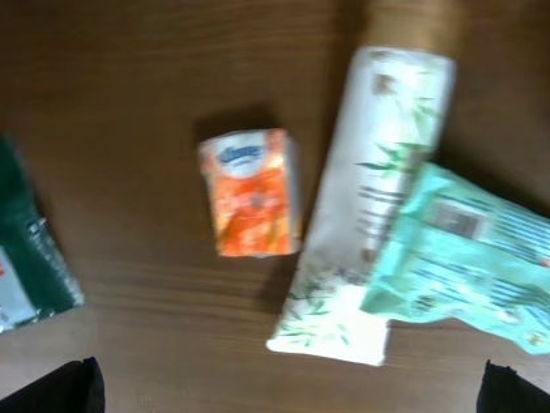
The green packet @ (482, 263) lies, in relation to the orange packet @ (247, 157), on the right side of it in the image.
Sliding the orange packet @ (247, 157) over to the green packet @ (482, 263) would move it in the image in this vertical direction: down.
